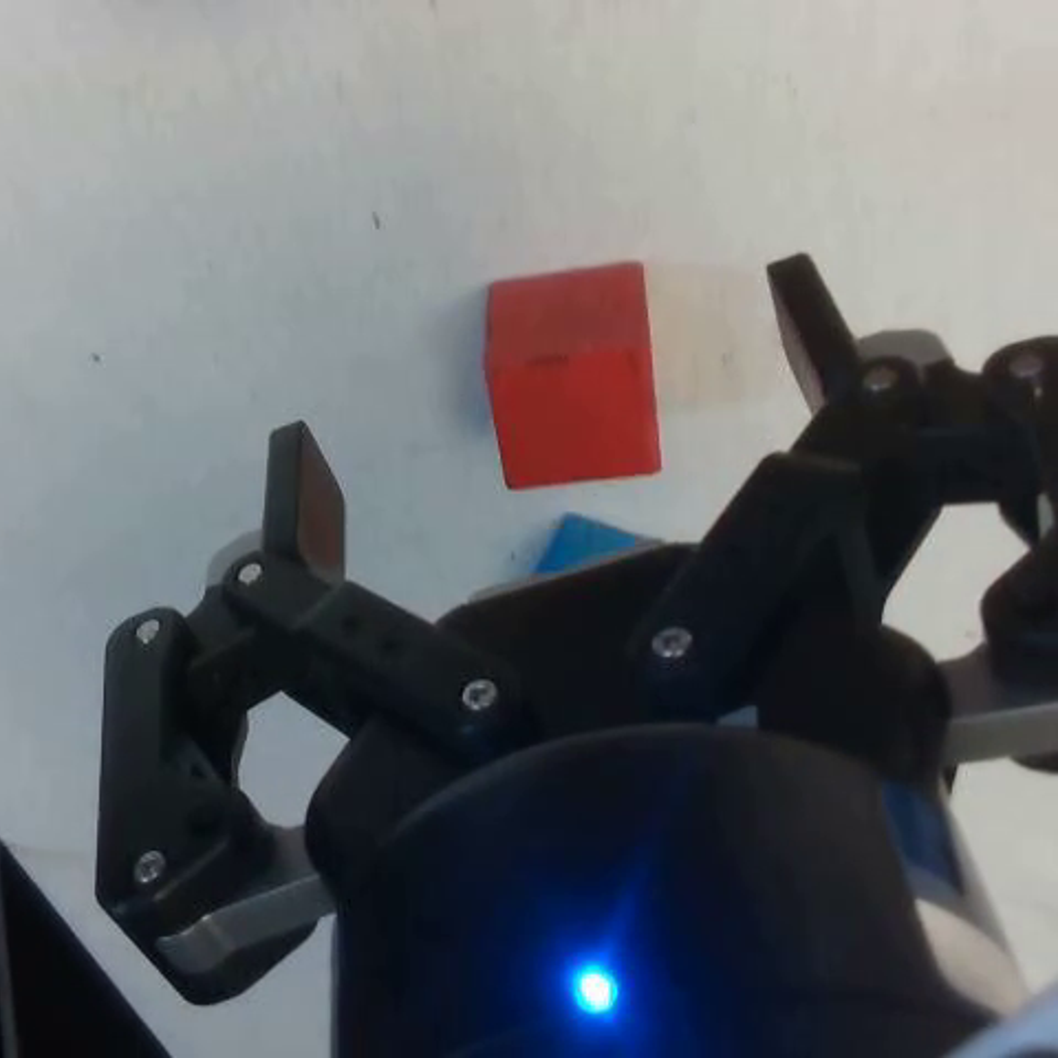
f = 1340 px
<question>How much jaw opening does the red block require? Use a full sentence.</question>
<answer>The real-world width of the red block is close to 4.7 cm.</answer>
<question>distance from camera to the red block? Use a full sentence.</question>
<answer>The z-distance from the camera to the red block is 39.8 cm.</answer>
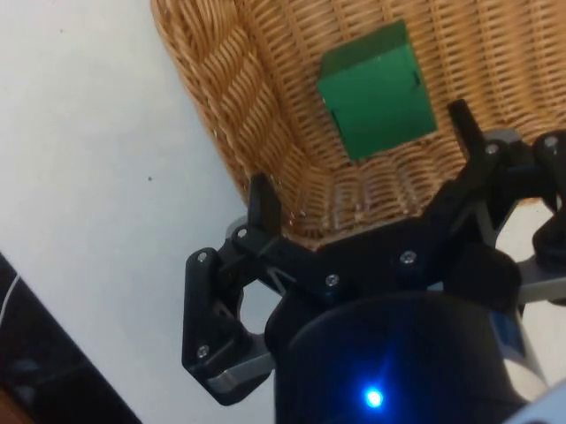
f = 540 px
<question>How much jaw opening does the green block require? Use a full sentence.</question>
<answer>The real-world width of the green block is close to 4.9 cm.</answer>
<question>distance from camera to the wicker basket? Use a full sentence.</question>
<answer>The z-distance from the camera to the wicker basket is 31.6 cm.</answer>
